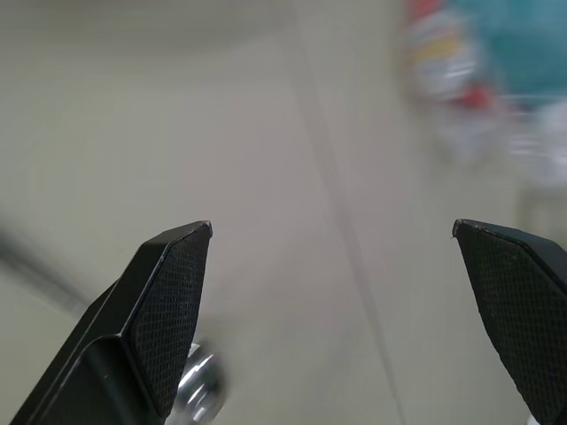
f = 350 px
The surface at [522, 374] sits 73 millimetres from the camera.
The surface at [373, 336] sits 279 millimetres from the camera.
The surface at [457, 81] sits 295 millimetres from the camera.
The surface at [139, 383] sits 62 millimetres from the camera.
